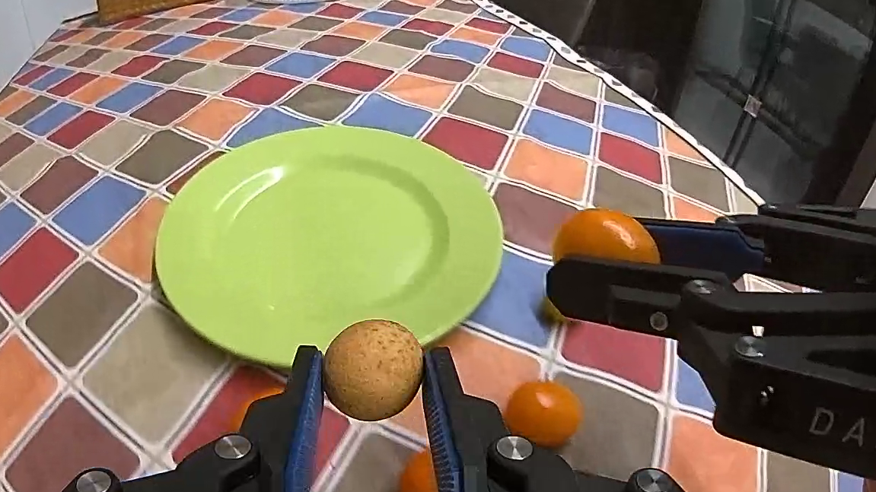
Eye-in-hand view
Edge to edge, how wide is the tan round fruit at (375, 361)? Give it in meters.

Roughly 0.025 meters

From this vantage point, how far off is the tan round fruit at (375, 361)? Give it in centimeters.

Roughly 11.2 centimeters

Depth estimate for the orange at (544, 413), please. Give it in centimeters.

Roughly 19.0 centimeters

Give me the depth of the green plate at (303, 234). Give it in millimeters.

Roughly 302 millimeters

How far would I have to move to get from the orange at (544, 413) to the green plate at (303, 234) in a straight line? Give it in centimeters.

Roughly 18.4 centimeters

